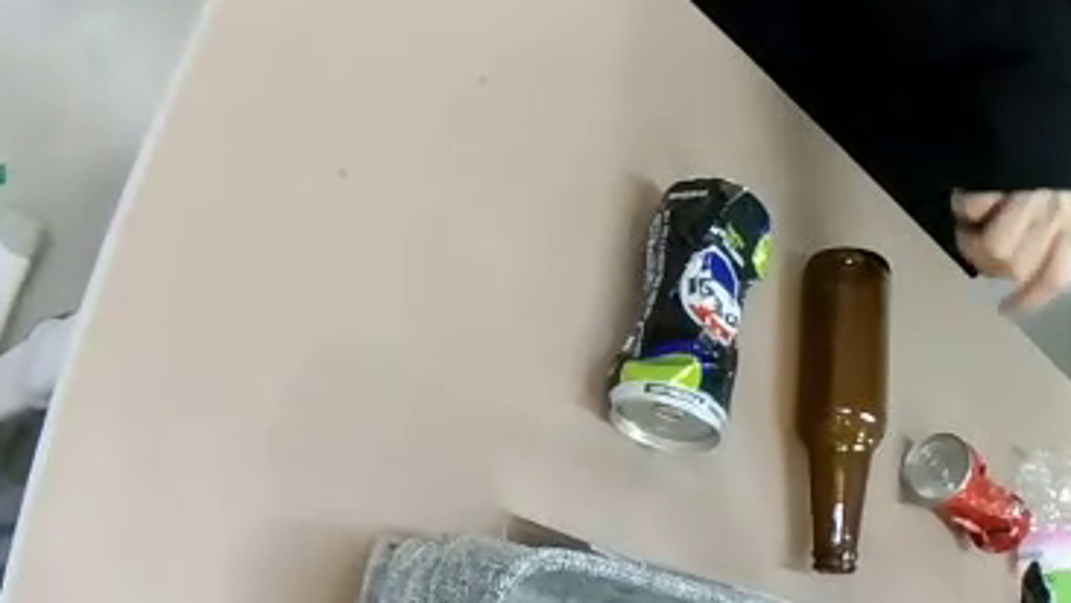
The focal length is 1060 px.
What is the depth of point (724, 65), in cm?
63.5
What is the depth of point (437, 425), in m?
0.42
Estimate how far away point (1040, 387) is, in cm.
97.7
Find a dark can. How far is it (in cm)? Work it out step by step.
Location: (692, 314)
Endpoints: (656, 446), (725, 179)
Apparent span = √((725 - 656)² + (446 - 179)²) = 276 px
Real span ≈ 13.7 cm
Depth = focal length × real span / apparent span = 1060 × 13.7 / 276 = 52.6 cm
